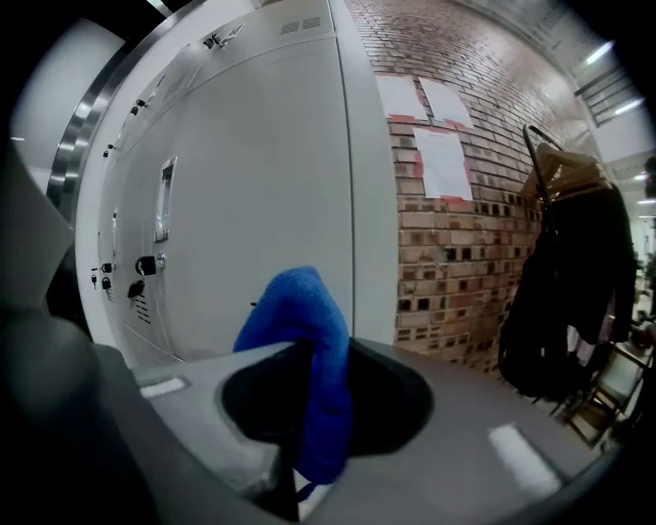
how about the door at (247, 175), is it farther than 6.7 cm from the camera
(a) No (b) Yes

(b)

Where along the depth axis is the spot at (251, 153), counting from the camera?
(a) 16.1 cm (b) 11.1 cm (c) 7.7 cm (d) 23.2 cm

(b)

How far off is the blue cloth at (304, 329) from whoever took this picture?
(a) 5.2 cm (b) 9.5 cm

(b)

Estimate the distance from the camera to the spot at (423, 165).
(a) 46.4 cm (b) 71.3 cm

(a)

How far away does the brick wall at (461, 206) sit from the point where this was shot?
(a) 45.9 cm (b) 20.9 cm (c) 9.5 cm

(a)

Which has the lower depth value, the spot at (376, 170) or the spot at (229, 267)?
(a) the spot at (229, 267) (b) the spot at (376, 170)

(b)

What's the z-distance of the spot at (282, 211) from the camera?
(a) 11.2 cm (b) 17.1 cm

(a)

